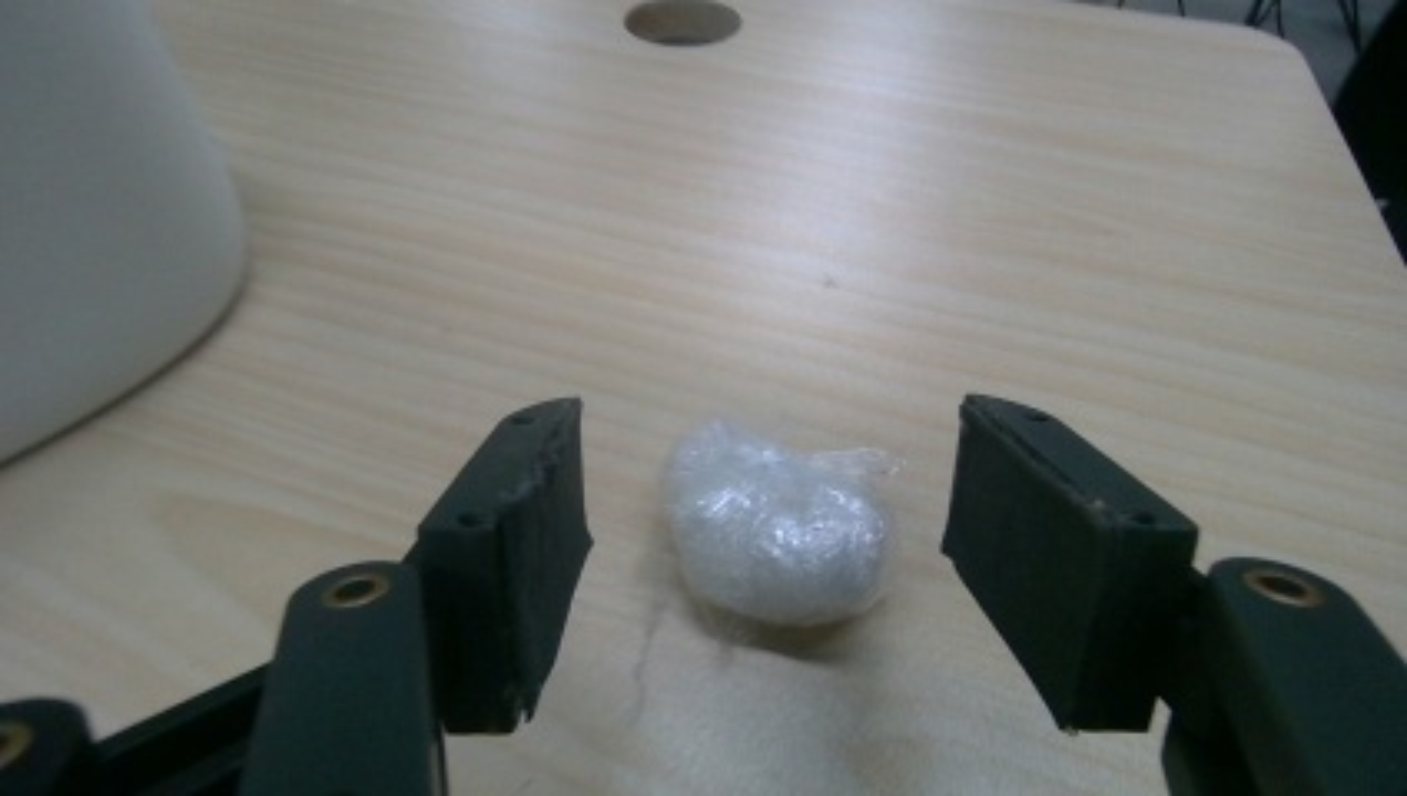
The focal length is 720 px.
At what distance from the camera does the plastic wad appear in inches? Digits only. Answer: 5.2
The plastic wad: how wide in inches? Digits only. Answer: 1.7
